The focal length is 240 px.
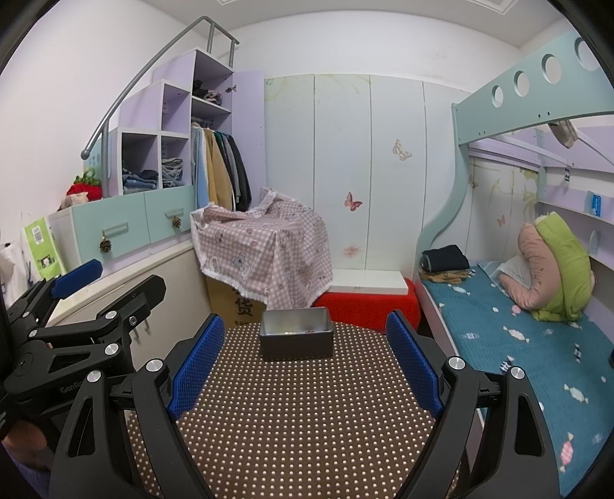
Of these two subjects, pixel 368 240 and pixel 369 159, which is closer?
pixel 369 159

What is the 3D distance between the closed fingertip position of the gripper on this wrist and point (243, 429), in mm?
294

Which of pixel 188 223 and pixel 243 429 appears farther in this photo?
pixel 188 223

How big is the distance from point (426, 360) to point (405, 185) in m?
1.673

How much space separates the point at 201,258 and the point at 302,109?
4.103ft

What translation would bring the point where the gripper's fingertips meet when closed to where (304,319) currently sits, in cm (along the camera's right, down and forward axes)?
(0.2, 10.9, 39.7)

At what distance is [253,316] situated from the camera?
119.1cm

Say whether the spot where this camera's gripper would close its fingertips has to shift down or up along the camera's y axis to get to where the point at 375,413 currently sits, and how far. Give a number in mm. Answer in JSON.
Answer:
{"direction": "down", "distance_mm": 217}

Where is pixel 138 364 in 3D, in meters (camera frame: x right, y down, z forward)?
(-0.662, 0.437, 0.715)

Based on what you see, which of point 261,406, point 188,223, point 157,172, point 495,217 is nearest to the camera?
point 261,406

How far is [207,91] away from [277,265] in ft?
4.243

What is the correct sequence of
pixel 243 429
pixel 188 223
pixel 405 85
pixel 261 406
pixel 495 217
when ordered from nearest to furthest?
pixel 243 429 → pixel 261 406 → pixel 188 223 → pixel 405 85 → pixel 495 217

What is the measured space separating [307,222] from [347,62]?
1274 millimetres

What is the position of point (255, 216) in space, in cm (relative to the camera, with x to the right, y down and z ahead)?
(-31.0, -26.2, 153.8)

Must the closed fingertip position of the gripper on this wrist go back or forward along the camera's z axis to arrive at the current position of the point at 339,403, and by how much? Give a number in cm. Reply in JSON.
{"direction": "forward", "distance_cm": 20.9}

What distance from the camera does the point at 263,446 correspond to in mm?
258

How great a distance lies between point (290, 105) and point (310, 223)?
0.924 m

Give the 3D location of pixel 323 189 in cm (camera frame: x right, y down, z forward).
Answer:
(14.7, -47.2, 165.2)

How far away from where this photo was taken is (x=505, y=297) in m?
1.068

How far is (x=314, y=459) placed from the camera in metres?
0.237

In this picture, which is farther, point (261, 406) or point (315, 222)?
point (315, 222)

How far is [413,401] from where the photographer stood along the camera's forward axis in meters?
0.317

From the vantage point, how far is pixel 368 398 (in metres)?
0.342

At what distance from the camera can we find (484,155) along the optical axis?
1.252m

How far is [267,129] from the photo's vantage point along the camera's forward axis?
1.582m

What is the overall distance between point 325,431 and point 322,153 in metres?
1.625

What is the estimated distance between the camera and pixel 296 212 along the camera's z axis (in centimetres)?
144.8
